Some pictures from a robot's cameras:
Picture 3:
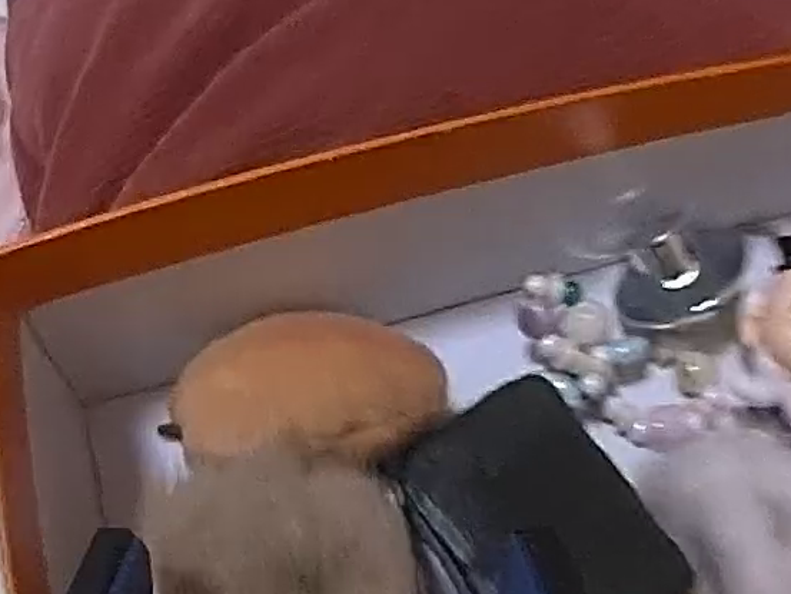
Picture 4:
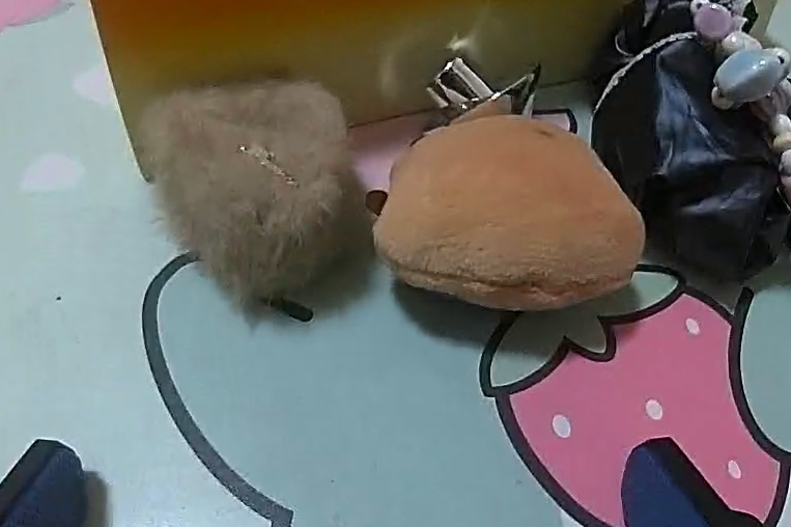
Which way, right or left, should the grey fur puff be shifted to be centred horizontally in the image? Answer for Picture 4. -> right
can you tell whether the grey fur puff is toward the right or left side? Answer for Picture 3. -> right
